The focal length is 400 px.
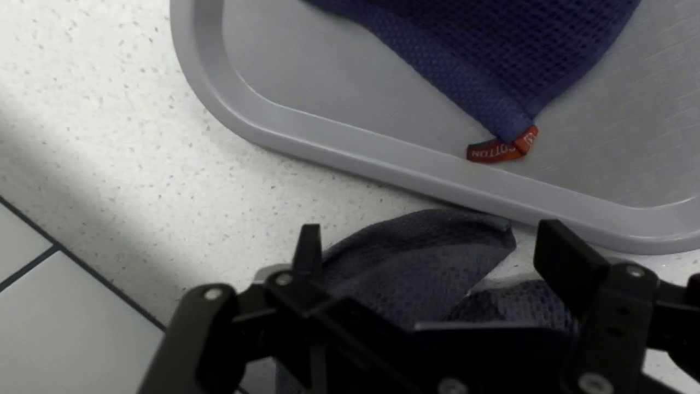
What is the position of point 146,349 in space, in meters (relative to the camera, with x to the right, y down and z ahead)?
(-0.158, 0.119, 0.303)

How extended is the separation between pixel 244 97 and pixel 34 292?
20.4 centimetres

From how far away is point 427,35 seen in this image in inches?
7.31

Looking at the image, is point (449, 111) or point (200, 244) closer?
point (449, 111)

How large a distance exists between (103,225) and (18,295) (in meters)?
0.07

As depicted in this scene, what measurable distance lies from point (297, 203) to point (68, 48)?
15.7 cm

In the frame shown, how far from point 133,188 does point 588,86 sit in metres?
0.27

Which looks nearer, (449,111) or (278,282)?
(278,282)

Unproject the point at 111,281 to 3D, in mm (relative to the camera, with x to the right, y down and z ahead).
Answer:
(-186, 69, 308)

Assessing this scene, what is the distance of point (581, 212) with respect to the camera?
212 mm

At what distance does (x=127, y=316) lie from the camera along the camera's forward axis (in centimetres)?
30.7

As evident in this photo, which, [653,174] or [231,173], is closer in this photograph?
[653,174]

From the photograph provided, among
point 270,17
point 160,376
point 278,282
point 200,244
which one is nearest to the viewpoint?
point 160,376

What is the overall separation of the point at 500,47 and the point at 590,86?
0.169 ft

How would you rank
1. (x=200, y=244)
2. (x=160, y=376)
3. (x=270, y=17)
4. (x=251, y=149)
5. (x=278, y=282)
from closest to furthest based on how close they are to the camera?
(x=160, y=376) → (x=278, y=282) → (x=270, y=17) → (x=251, y=149) → (x=200, y=244)

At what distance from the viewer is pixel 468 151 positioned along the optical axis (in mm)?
214

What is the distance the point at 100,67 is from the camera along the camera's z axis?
22.9 cm

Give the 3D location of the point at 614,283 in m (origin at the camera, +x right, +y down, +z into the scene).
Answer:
(0.069, 0.024, 0.105)

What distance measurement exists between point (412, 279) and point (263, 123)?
0.11 m

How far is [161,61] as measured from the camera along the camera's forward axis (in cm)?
22.2

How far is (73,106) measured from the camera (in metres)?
0.24

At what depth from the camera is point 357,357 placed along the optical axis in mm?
81

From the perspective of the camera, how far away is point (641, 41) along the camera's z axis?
0.18m
